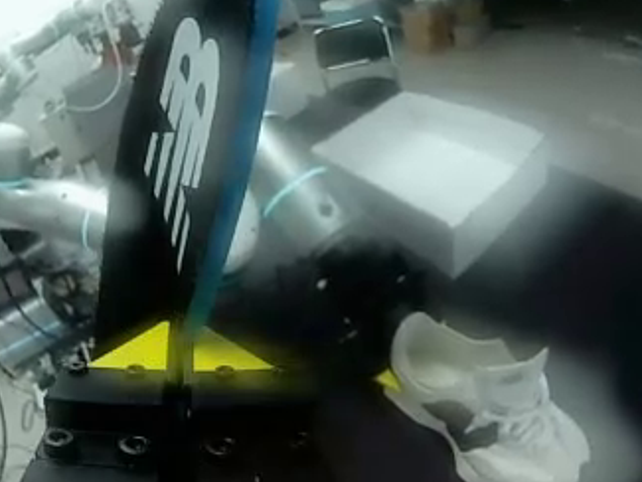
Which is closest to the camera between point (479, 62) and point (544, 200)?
point (544, 200)

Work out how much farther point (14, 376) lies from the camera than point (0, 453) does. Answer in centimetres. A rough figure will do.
33

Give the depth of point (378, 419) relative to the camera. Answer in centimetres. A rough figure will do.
49

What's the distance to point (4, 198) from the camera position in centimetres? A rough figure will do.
49

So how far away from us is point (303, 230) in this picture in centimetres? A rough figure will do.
48

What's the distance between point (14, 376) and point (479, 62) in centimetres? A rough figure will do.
359

